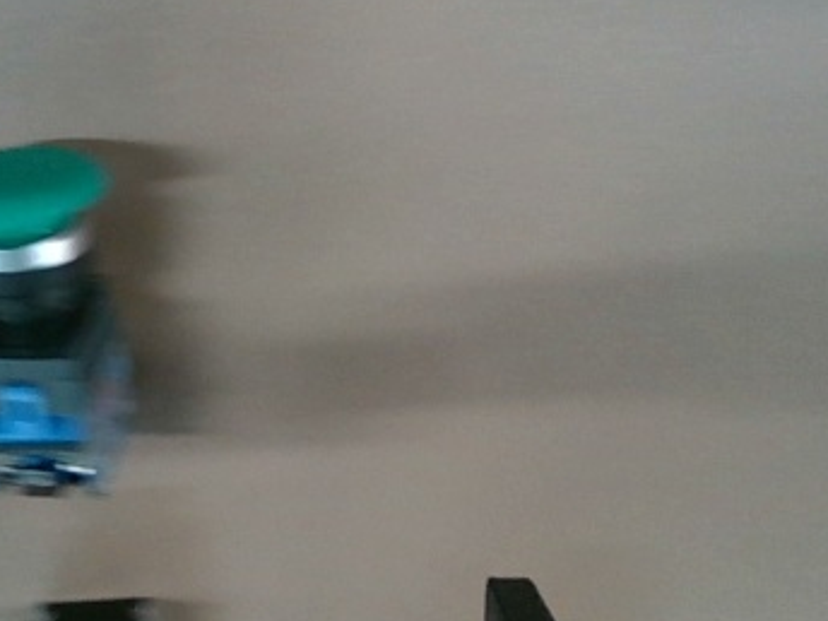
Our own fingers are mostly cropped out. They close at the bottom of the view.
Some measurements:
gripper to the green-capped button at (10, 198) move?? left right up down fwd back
1.8 inches to the left, 2.8 inches up, 1.6 inches forward.

